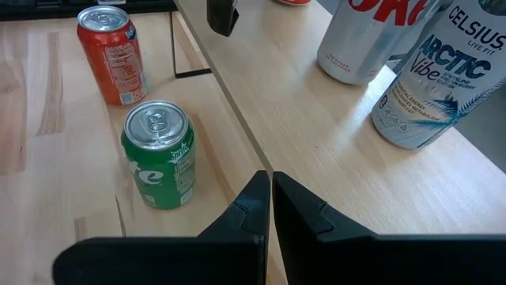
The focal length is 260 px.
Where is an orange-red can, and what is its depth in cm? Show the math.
Pixel: (112, 55)
Edges: (89, 64), (139, 44)
Apparent span = sqrt((139 - 89)**2 + (64 - 44)**2) = 54 px
Real span ~ 6.6 cm
Distance from the camera = focal length * real span / apparent span = 260 * 6.6 / 54 = 31.8 cm
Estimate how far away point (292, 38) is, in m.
0.296
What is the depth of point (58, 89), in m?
0.378
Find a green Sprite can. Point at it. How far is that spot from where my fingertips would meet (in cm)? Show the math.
Where the fingertips would meet: pixel (275, 183), depth ~ 10.9 cm
Green Sprite can: pixel (158, 154), depth ~ 21.0 cm
Ahead = object depth - fingertip depth = 21.0 - 10.9 = 10.1 cm
Right of the fingertips ~ -8.6 cm
Down from the fingertips ~ -0.6 cm
Distance = sqrt(ahead**2 + right**2 + down**2) = sqrt(10.1**2 + (-8.6)**2 + (-0.6)**2) = 13.3 cm
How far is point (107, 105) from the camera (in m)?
0.376
